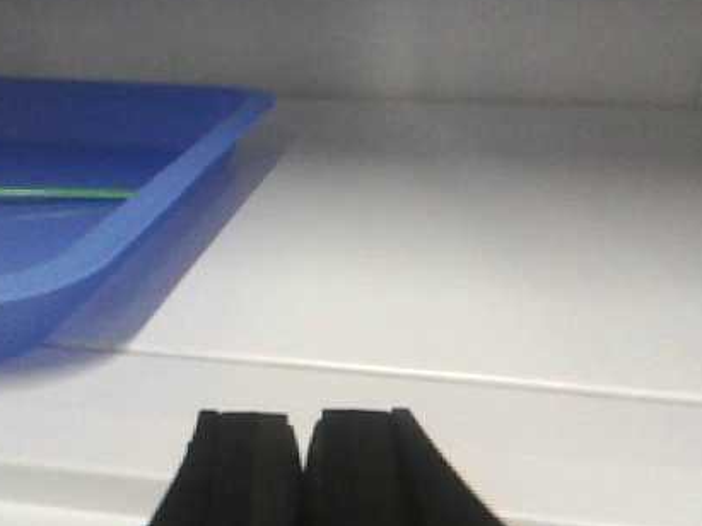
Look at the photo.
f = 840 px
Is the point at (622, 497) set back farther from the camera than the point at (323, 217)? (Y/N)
N
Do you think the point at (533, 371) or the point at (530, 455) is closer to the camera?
point at (530, 455)
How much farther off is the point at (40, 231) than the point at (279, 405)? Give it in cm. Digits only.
9.5
